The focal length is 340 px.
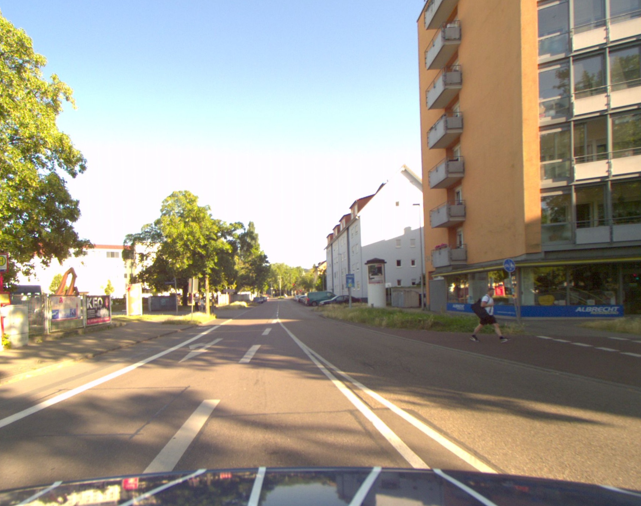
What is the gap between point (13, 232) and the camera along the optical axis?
10528 mm

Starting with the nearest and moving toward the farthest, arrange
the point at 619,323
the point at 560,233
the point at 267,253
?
the point at 619,323 < the point at 560,233 < the point at 267,253

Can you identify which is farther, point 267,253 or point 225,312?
point 267,253

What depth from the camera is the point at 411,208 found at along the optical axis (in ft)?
167

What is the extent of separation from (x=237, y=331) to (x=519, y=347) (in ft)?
37.5

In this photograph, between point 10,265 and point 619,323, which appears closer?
point 10,265

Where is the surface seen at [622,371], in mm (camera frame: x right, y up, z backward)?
(6197, -2581, -8138)

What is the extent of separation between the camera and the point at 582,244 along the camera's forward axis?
663 inches

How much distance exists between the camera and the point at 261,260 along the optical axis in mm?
65141

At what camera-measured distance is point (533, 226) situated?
17.3 meters

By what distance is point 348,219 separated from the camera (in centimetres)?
6149

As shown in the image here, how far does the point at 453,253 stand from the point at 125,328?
20.2 meters

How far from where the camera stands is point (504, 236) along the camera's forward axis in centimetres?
1977

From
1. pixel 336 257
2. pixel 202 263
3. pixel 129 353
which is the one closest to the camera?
pixel 129 353

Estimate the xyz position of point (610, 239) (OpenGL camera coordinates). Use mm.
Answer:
(11645, 344, -16650)

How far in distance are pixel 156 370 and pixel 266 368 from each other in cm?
273

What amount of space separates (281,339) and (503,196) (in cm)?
1423

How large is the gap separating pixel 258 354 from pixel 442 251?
17668 mm

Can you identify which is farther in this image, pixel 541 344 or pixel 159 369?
pixel 541 344

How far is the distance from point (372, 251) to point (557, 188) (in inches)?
1278

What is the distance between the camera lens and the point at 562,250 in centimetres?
1700

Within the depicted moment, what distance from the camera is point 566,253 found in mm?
17110

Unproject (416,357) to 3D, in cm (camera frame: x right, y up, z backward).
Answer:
(244, -285, -939)
